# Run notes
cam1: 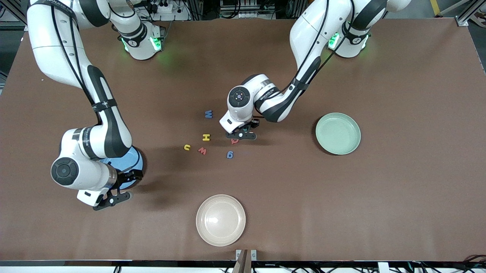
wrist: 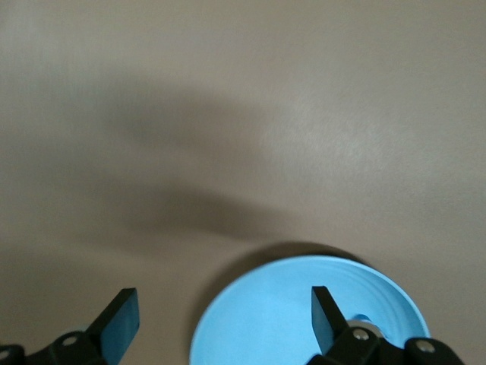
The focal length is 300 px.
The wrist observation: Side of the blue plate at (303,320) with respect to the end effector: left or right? Right
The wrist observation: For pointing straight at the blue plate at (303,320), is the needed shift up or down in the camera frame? Down
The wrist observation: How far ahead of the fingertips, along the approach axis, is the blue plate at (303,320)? 8 centimetres
